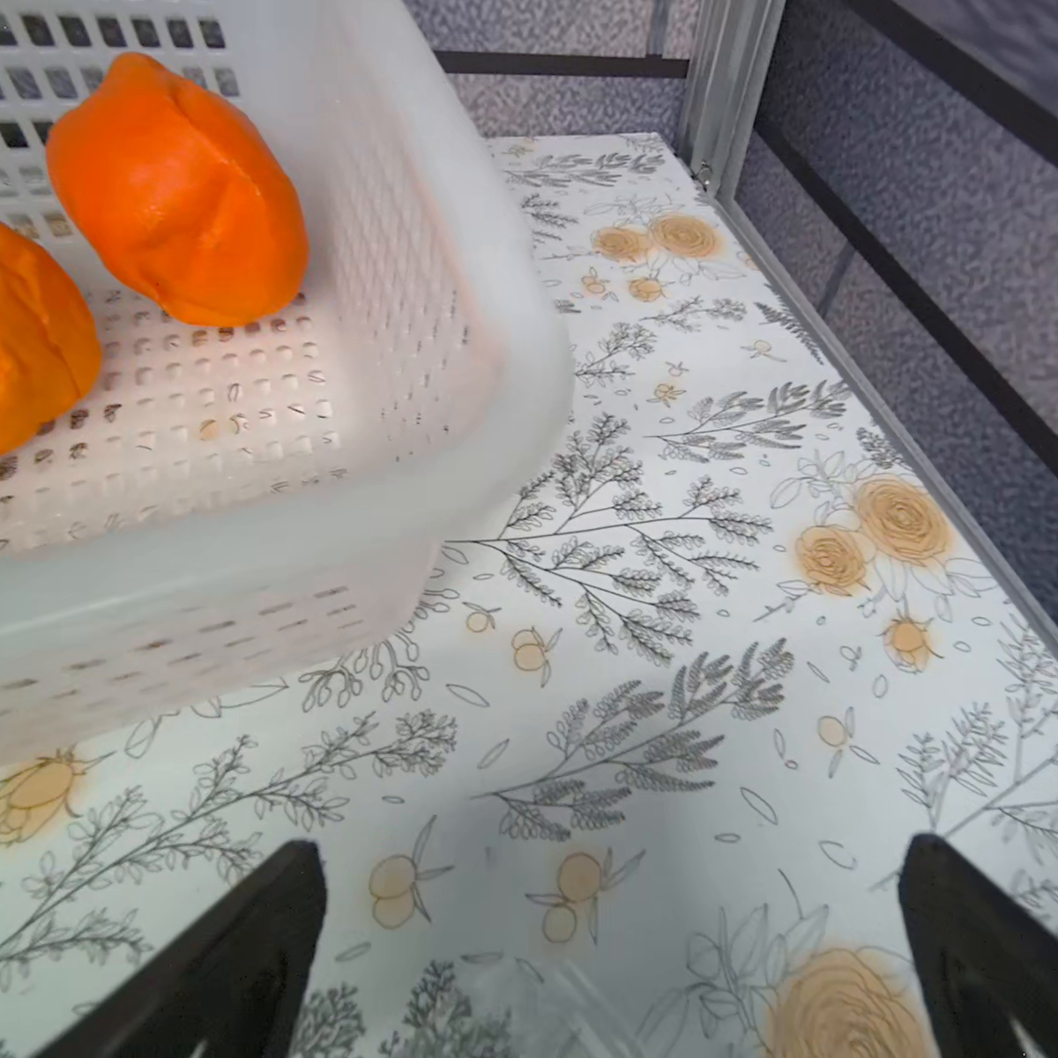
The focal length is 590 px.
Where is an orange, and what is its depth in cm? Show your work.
Location: (176, 192)
Opposite edges: (111, 271), (254, 128)
Span in the image = sqrt((254 - 111)^2 + (271 - 128)^2) = 202 px
Real span ≈ 6.6 cm
Depth = focal length * real span / span in the image = 590 * 6.6 / 202 = 19.3 cm
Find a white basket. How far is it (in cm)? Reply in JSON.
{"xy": [223, 482], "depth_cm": 20.2}
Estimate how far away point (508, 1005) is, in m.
0.140
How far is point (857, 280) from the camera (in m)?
0.359
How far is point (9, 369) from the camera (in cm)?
17.4
